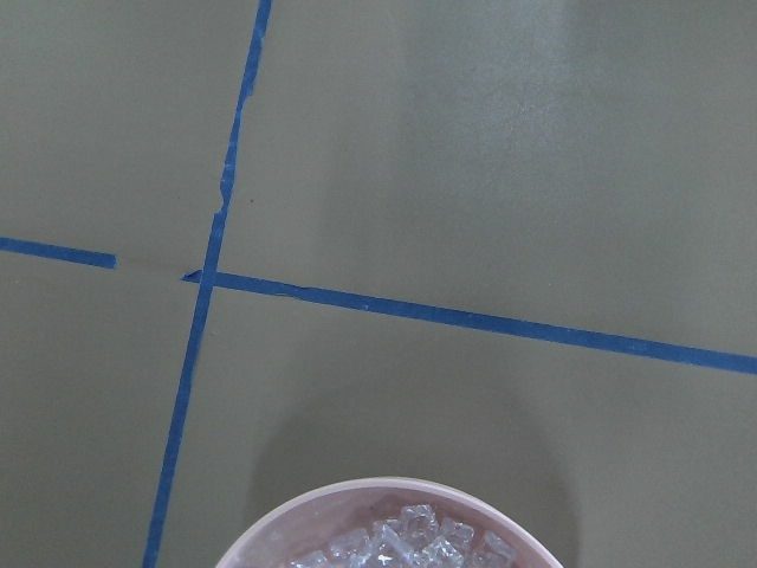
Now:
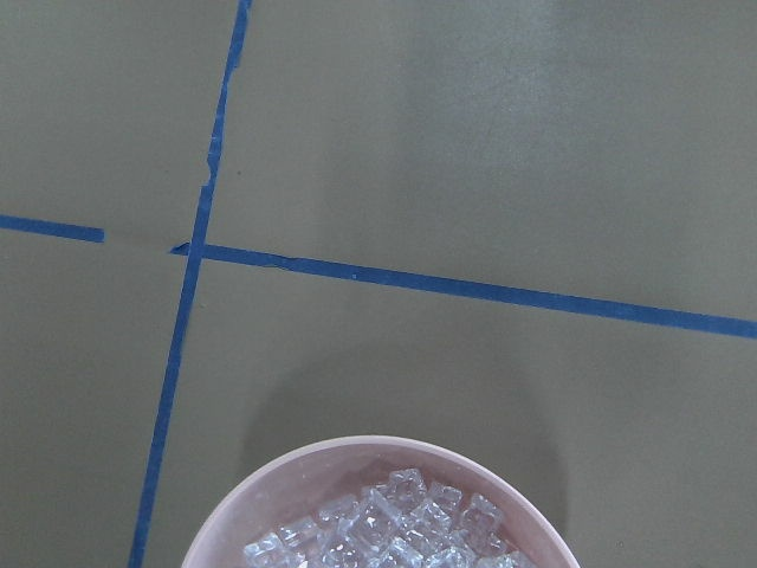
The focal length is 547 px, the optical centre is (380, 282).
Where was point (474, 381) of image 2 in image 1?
[486, 415]
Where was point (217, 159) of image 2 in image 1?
[229, 186]
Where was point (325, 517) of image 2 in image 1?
[336, 553]
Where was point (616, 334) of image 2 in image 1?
[629, 369]
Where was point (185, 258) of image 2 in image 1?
[196, 286]
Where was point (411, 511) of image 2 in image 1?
[423, 548]
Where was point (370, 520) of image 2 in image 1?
[382, 558]
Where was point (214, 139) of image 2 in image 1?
[227, 166]
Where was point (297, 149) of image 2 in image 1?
[310, 178]
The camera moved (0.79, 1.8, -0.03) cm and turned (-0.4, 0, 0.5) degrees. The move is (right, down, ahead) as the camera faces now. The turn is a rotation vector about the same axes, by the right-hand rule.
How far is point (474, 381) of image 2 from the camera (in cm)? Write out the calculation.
Match in image 1: (486, 415)
Lens distortion: small
With the camera's turn undone = (486, 415) rotated by (0.4, 0, -0.5) degrees = (487, 410)
Disparity in y = 410 - 381 = 29 px
Pixels from centre = 410 - 282 = 128 px
Depth = (focal length * move down - pixels from centre * move ahead) / disparity = (547 * 1.8 - 128 * (-0.03)) / 29 = (984.6 - (-3.84)) / 29 = 988.44 / 29 = 34.1 cm
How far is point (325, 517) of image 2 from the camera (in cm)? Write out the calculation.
Match in image 1: (336, 553)
Lens distortion: small
With the camera's turn undone = (336, 553) rotated by (0.4, 0, -0.5) degrees = (338, 549)
Disparity in y = 549 - 517 = 32 px
Pixels from centre = 549 - 282 = 267 px
Depth = (focal length * move down - pixels from centre * move ahead) / disparity = (547 * 1.8 - 267 * (-0.03)) / 32 = (984.6 - (-8.01)) / 32 = 992.61 / 32 = 31.0 cm
